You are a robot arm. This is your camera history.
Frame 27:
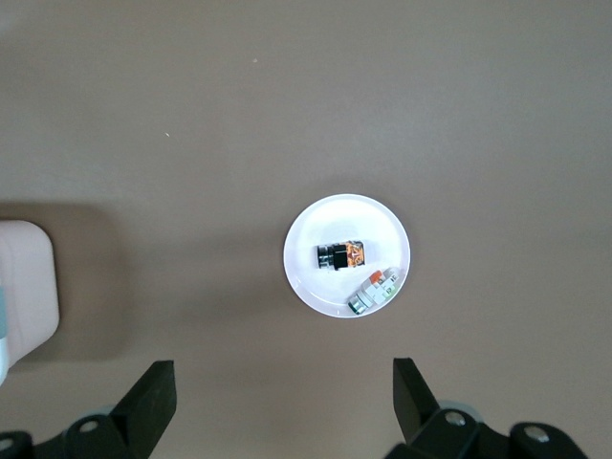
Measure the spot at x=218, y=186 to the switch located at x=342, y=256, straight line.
0.213m
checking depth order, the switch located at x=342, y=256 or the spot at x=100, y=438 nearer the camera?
The spot at x=100, y=438
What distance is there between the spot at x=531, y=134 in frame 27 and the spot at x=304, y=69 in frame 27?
0.342m
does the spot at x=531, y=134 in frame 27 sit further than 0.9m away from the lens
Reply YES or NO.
NO
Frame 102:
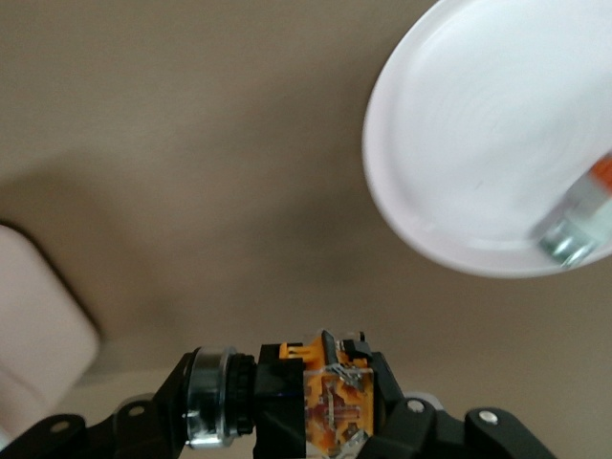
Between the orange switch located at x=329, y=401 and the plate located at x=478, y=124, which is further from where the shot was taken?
The plate
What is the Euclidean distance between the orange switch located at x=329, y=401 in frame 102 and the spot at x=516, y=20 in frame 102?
0.220m
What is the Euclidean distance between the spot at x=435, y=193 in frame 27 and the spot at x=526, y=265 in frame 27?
0.180m
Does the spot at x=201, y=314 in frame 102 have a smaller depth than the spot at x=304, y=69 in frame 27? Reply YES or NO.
YES
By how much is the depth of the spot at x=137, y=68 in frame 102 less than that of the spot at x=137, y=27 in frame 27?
0.261m
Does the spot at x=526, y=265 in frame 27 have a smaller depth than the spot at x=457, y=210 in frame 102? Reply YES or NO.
NO
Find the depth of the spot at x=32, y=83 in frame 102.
0.300m
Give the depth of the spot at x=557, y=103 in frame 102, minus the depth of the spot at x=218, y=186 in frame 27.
-0.341m
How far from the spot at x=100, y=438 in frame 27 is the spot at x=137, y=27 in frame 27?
0.591m
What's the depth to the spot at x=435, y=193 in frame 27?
0.550m
